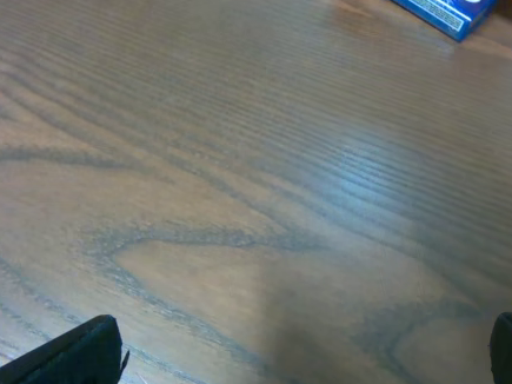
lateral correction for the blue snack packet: right
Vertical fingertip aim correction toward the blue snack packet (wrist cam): up
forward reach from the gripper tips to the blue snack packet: 22 centimeters
